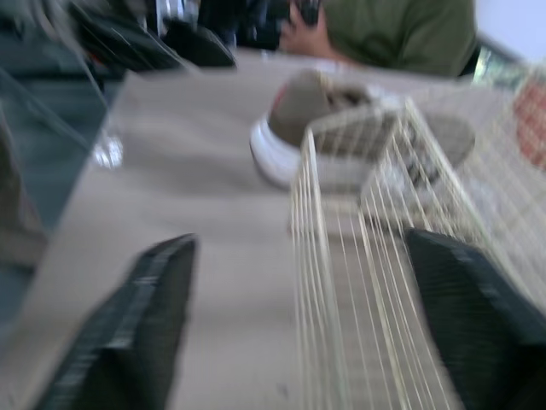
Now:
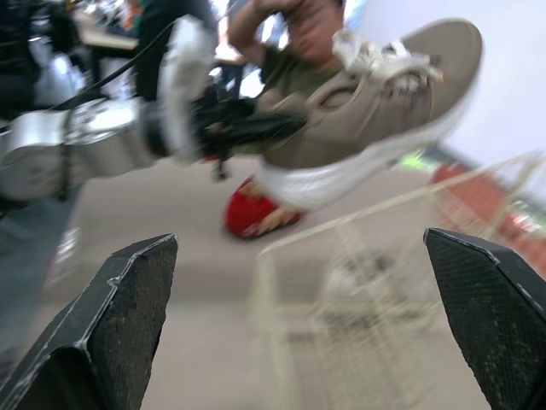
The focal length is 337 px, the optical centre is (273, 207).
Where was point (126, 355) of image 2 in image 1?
on the gripper
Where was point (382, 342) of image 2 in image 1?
hidden
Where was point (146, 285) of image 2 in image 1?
on the gripper
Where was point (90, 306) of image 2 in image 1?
on the gripper
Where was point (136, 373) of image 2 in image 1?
on the gripper
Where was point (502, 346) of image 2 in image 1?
on the gripper
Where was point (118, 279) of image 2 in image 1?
on the gripper
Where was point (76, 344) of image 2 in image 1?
on the gripper
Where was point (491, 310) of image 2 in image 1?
on the gripper
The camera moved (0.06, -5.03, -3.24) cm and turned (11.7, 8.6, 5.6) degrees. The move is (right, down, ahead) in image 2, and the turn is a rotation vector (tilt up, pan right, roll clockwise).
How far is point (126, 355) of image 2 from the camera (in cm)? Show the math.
Same point in image 1: it moves with the camera, so can't triangulate
Estimated depth ~ 6.8 cm
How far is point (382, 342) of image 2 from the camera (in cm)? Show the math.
Same point in image 1: hidden, so can't triangulate
Estimated depth ~ 32.4 cm
